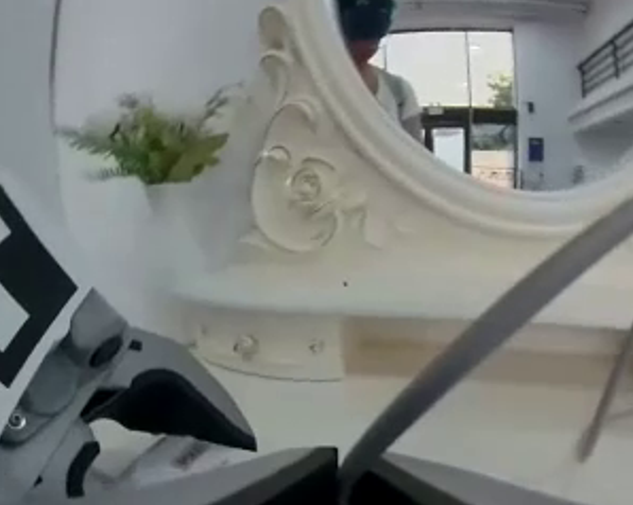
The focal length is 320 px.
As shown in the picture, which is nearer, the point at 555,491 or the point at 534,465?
the point at 555,491

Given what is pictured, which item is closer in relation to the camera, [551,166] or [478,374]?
[478,374]

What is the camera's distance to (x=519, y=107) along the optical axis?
4.18 metres

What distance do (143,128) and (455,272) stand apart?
39.7 centimetres

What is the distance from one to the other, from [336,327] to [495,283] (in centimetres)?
17.4

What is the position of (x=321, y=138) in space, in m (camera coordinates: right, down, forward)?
(0.005, -0.132, 0.366)

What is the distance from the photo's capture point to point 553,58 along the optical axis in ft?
12.46

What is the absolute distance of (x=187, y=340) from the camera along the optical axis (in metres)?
0.37

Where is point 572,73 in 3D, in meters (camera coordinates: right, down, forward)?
(3.790, -2.865, 3.730)

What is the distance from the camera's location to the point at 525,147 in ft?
14.00

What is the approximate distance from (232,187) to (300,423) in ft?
1.03

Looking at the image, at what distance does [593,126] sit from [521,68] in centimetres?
140.6

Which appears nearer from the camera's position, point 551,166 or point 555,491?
point 555,491

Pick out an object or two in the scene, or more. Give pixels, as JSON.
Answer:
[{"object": "grey cord", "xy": [515, 317]}]

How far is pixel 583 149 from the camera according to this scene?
12.899 ft

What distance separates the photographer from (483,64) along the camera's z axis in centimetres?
421.3

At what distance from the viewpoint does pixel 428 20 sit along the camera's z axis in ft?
14.21

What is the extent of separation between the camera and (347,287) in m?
0.31
